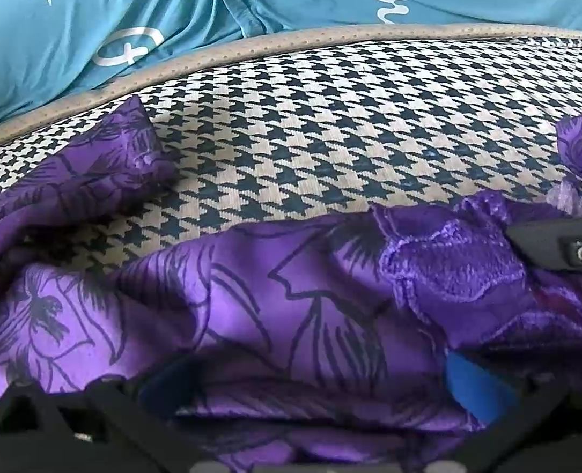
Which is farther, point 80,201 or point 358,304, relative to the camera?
point 80,201

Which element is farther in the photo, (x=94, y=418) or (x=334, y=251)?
(x=334, y=251)

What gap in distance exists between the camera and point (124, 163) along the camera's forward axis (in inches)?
9.58

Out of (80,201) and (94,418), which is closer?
(94,418)

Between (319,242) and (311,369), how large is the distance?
0.155ft

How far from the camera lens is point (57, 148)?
12.09 inches

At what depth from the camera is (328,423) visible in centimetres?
12.8

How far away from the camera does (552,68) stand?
332mm

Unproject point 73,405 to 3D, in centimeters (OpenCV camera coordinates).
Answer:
(-5.4, 4.0, 8.1)

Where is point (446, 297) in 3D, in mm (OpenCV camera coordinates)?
(54, 21, 132)

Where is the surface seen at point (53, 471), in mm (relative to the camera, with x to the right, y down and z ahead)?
(-44, 41, 54)

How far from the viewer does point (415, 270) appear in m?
0.137

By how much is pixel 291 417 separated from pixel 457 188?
0.586 ft

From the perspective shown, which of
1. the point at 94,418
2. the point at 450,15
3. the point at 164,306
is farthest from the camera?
the point at 450,15

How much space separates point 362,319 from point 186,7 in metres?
0.356

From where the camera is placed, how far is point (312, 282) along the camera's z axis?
145 millimetres

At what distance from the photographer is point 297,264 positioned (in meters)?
0.149

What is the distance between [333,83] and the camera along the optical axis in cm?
31.6

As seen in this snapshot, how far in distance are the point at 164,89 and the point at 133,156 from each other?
134 mm

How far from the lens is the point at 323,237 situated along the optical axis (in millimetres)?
154

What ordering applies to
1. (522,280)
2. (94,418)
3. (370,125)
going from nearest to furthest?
(94,418) < (522,280) < (370,125)

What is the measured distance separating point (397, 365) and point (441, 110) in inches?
8.81

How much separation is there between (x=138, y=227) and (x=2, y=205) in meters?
0.092
